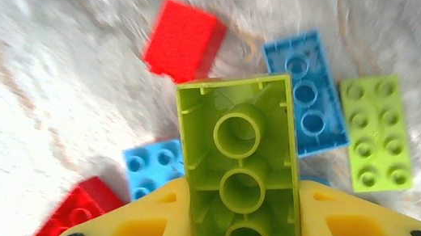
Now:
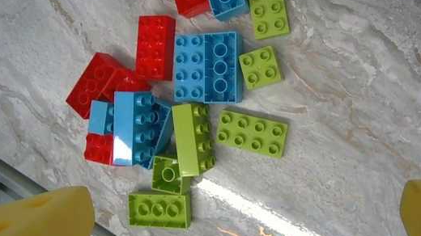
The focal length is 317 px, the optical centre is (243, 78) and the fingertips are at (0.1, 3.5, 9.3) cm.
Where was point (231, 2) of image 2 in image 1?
[324, 136]
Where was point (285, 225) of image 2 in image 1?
out of view
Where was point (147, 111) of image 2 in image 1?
out of view
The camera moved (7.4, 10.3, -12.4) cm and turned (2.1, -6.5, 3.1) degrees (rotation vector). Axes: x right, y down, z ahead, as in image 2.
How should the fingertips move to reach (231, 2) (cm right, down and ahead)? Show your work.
Match in image 1: (324, 136)
Lens distortion: small
Corrected for the turn = (324, 136) rotated by (-2.1, 6.5, -3.1) degrees = (368, 145)
Disparity in y = 145 - 2 = 143 px
Pixels from centre = 145 - 78 = 67 px
Depth = (focal length * move down - pixels from centre * move ahead) / disparity = (317 * 10.3 - 67 * (-12.4)) / 143 = (3265.1 - (-830.8)) / 143 = 4095.9 / 143 = 28.6 cm
Right of the camera = (x - centre x) * depth / focal length = (231 - 243) * 28.6 / 317 = -1.1 cm
Down from the camera = (y - centre y) * depth / focal length = (2 - 78) * 28.6 / 317 = -6.9 cm
From the fingertips = (right, down, depth) - fingertips = (-1.1, -6.9, 28.6) - (0.1, 3.5, 9.3) = (-1.2, -10.4, 19.3) cm
Between the fingers? no
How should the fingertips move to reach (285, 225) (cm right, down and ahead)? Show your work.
Match in image 1: out of view, so can't triangulate
Depth ~ 28.2 cm
Right of the camera = (x - centre x) * depth / focal length = (285 - 243) * 28.2 / 317 = 3.7 cm
Down from the camera = (y - centre y) * depth / focal length = (225 - 78) * 28.2 / 317 = 13.1 cm
From the fingertips = (right, down, depth) - fingertips = (3.7, 13.1, 28.2) - (0.1, 3.5, 9.3) = (3.6, 9.6, 18.9) cm
Between the fingers? no
